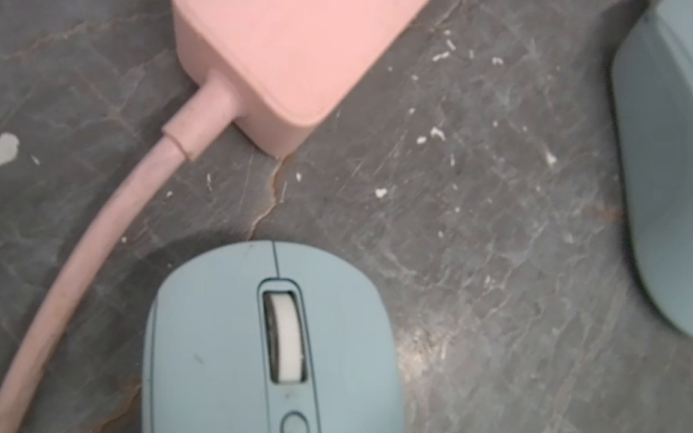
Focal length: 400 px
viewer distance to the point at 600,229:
15.8 cm
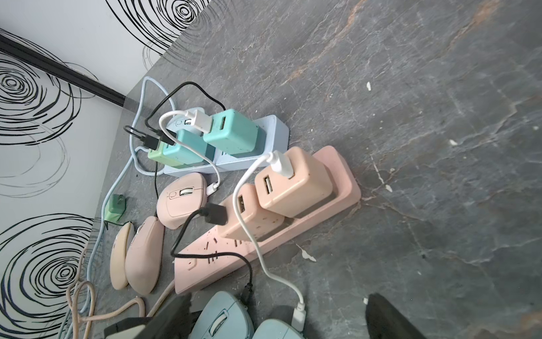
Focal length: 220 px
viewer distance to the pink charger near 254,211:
14.7 cm
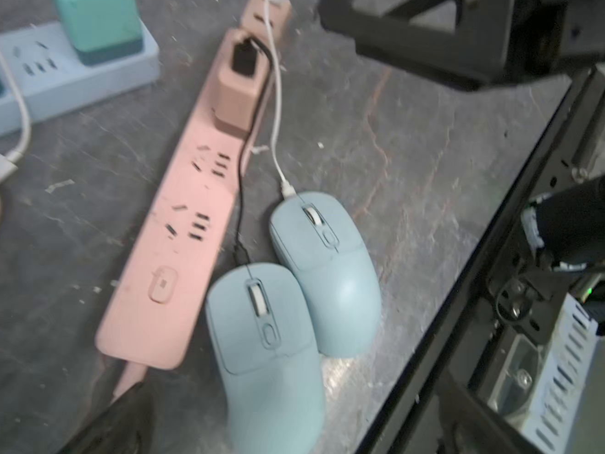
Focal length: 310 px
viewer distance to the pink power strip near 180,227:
18.3 cm
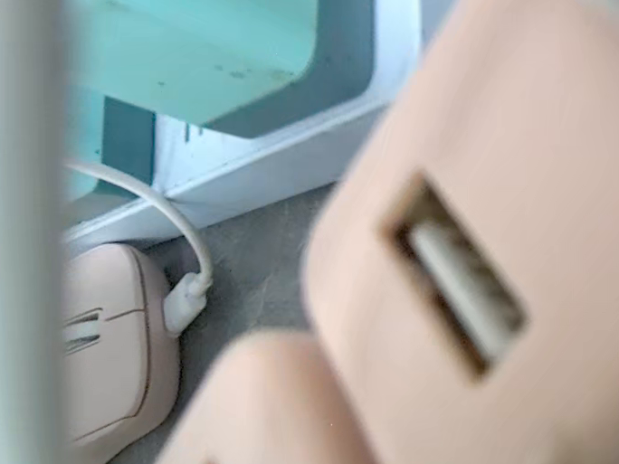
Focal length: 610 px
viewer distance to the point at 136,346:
20.4 cm
